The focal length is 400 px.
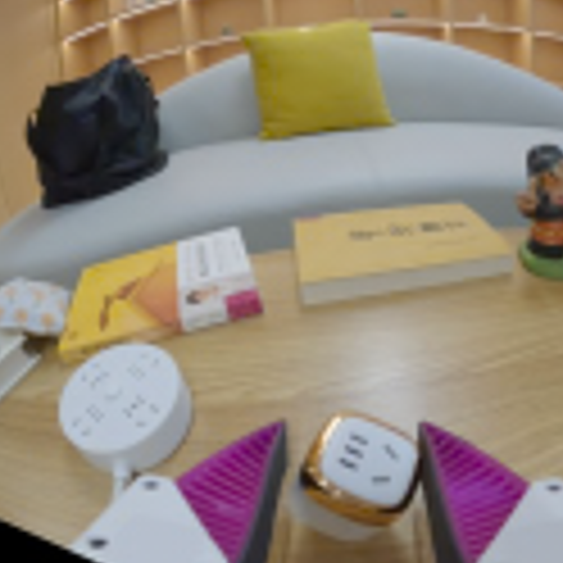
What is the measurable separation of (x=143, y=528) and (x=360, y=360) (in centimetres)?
22.0

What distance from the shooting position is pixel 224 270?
382 mm

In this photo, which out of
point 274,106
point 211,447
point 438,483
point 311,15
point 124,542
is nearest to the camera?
point 124,542

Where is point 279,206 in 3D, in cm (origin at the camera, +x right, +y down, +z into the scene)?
(-0.7, -14.0, 73.9)

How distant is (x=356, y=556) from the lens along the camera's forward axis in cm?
16.2

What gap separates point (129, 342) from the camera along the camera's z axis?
1.069 feet

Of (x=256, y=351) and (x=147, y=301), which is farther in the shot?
(x=147, y=301)

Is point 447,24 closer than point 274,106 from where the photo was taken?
No

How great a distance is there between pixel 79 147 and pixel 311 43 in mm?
718

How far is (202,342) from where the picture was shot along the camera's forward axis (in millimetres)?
325

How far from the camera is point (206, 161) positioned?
3.376ft

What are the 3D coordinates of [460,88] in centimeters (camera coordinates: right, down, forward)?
(55.3, -62.9, 107.7)

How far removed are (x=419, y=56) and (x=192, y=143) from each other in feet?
2.578

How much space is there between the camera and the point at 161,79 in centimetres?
244.2

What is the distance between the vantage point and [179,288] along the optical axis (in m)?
0.368

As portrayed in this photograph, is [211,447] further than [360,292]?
No

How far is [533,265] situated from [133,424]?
0.362 metres

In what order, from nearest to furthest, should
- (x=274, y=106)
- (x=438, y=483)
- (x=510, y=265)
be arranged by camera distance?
(x=438, y=483), (x=510, y=265), (x=274, y=106)

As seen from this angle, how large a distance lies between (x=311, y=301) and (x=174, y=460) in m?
0.178

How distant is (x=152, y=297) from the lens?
363 millimetres

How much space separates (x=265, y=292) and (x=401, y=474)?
259 mm

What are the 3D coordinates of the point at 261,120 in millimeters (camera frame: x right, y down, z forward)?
(-76, -489, 1148)

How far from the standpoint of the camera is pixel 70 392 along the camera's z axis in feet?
0.824
